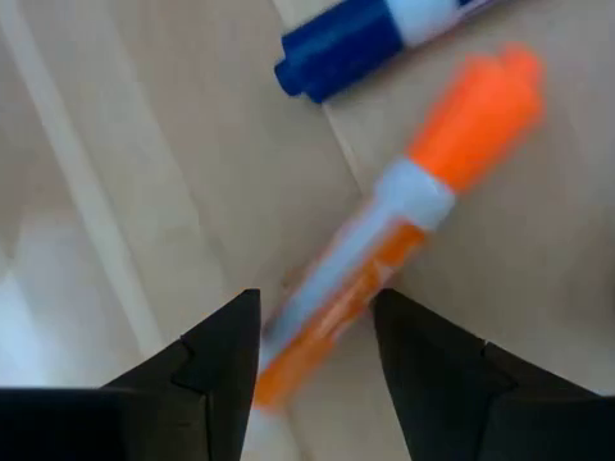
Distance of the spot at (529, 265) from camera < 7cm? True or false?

False

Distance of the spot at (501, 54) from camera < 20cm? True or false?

True

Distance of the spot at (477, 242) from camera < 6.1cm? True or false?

False

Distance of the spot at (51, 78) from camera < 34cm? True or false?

True

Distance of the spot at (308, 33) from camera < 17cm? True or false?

True

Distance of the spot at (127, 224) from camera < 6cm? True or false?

False

